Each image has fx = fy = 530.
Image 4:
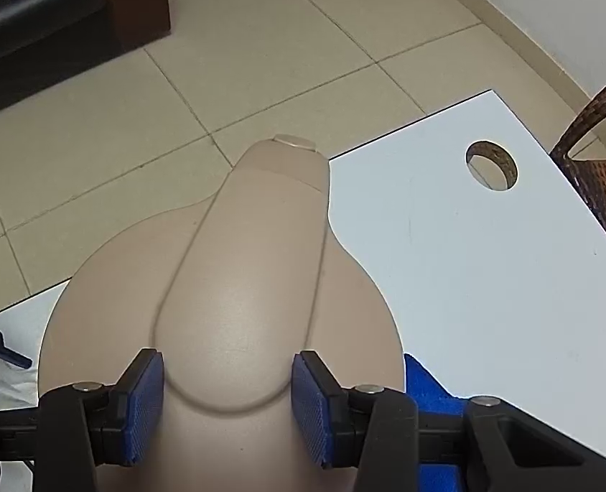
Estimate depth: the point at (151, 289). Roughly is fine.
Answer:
17 cm
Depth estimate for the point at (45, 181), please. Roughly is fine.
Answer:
133 cm
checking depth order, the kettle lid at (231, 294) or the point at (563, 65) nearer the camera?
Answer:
the kettle lid at (231, 294)
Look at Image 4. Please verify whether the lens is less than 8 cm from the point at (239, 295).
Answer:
nope
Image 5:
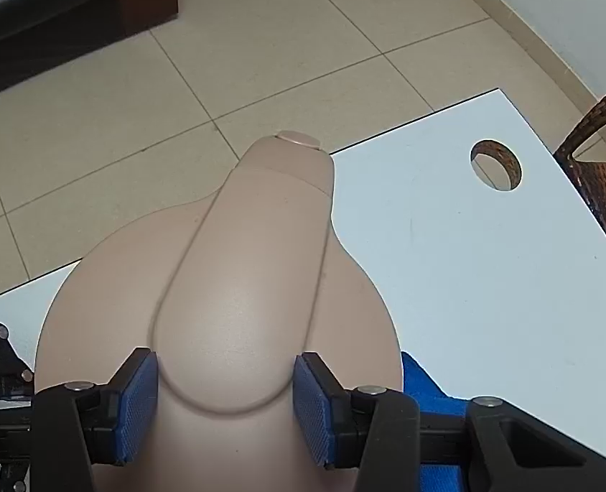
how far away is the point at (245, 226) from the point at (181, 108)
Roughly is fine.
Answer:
136 cm
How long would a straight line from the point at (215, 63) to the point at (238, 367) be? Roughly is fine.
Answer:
152 cm
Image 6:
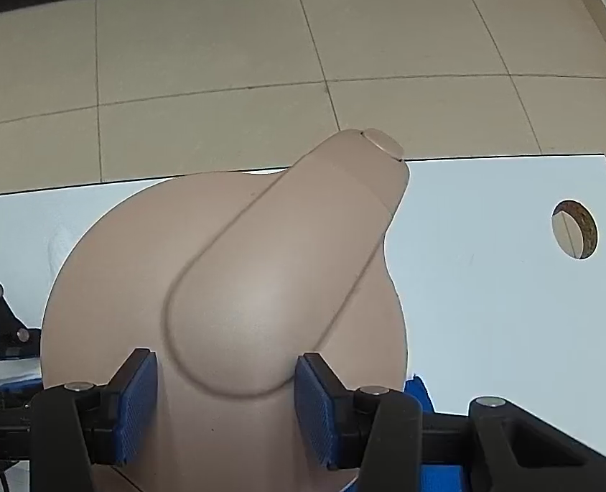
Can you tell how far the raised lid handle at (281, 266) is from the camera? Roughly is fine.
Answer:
19 cm
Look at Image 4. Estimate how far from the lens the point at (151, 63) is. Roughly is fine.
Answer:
156 cm
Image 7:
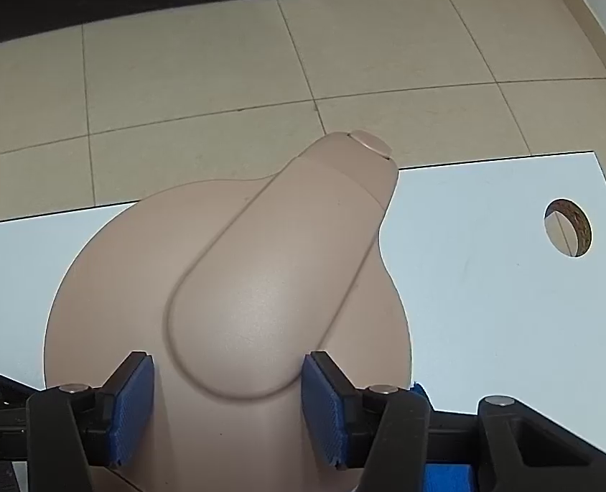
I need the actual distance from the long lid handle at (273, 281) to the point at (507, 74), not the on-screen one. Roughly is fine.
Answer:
169 cm
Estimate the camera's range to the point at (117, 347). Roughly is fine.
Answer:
17 cm
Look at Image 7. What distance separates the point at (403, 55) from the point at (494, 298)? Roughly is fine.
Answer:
128 cm
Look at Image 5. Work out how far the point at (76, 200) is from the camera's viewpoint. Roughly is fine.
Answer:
128 cm
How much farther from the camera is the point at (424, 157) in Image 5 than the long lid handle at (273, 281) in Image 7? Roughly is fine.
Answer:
34 cm
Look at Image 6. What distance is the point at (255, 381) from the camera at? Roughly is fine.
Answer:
18 cm
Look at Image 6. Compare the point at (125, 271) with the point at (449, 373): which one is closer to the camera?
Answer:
the point at (125, 271)
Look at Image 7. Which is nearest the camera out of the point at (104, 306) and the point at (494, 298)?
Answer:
the point at (104, 306)
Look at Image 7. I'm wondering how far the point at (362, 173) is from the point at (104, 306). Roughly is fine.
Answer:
11 cm
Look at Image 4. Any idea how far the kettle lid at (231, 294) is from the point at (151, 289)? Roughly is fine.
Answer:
3 cm
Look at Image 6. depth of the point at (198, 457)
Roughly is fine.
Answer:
17 cm
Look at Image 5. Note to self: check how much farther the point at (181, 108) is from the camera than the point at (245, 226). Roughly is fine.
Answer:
126 cm
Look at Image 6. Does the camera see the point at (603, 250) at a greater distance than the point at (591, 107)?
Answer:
nope
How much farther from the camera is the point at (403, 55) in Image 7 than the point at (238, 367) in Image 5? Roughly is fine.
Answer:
141 cm
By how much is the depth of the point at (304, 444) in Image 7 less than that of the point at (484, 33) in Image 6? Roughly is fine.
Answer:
144 cm
